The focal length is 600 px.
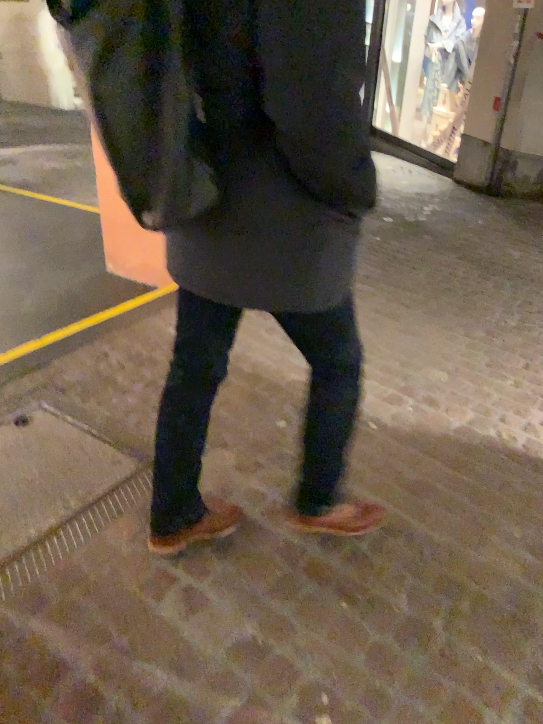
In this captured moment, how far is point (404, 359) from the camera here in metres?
2.79

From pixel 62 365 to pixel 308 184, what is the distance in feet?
5.83

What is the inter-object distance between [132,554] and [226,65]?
1.25 metres

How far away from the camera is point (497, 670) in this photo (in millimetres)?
1418

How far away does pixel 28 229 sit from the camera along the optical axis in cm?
437

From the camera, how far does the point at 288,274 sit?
118 centimetres

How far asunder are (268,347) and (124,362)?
62cm

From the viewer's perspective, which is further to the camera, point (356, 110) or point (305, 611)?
point (305, 611)

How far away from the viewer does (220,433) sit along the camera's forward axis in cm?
217

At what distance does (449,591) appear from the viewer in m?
1.61

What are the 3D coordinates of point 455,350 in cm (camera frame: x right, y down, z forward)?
(90, -2, 292)

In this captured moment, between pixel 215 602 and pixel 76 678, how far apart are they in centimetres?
36

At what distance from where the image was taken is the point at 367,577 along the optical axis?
5.36 ft

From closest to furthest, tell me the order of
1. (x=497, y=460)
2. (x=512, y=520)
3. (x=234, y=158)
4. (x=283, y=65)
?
(x=283, y=65)
(x=234, y=158)
(x=512, y=520)
(x=497, y=460)

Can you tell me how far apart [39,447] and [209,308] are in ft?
3.27

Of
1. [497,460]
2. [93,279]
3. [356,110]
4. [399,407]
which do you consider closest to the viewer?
[356,110]

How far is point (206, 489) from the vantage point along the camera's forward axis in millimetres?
1881

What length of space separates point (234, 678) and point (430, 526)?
78cm

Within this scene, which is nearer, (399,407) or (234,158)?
(234,158)

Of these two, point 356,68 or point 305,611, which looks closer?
point 356,68

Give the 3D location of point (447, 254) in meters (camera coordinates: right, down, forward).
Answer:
(1.25, -0.71, 4.26)

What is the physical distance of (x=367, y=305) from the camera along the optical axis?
3.33 metres

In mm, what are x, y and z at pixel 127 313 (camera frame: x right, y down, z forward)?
(-697, -196, 2918)
